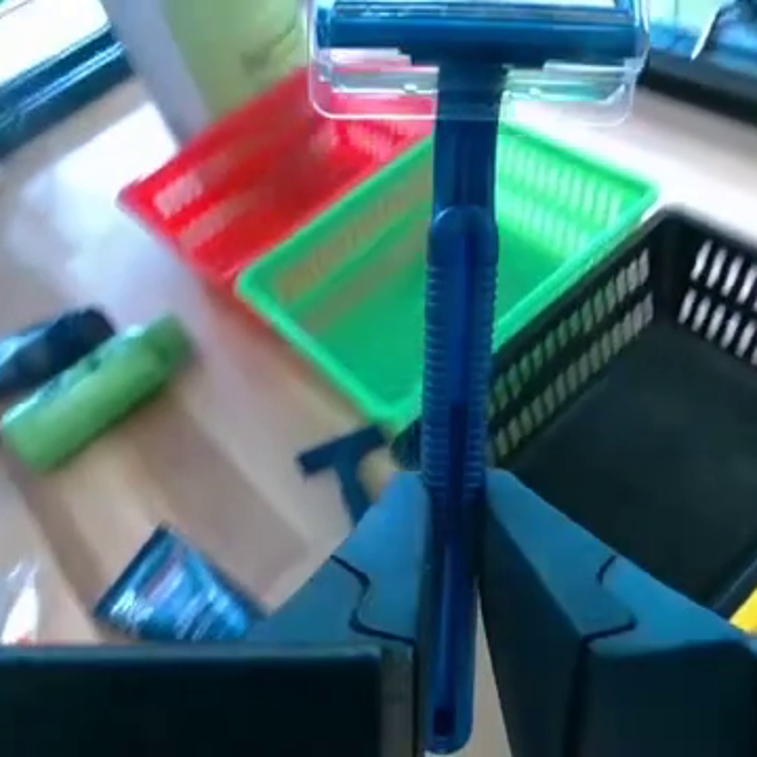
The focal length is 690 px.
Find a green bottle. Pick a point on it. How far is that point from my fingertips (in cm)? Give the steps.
Where the fingertips would meet: pixel (461, 496), depth ≈ 10.9 cm
Green bottle: pixel (101, 387), depth ≈ 32.9 cm
Ahead = object depth - fingertip depth = 32.9 - 10.9 = 22.0 cm
Right of the fingertips ≈ -15.1 cm
Down from the fingertips ≈ -1.5 cm
Total distance = √(ahead² + right² + down²) = √(22.0² + (-15.1)² + (-1.5)²) = 26.7 cm
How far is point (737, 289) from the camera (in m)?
0.264
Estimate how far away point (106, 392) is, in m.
0.329
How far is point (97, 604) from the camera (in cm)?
28.2
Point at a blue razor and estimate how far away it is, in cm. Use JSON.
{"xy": [467, 51], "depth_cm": 7.9}
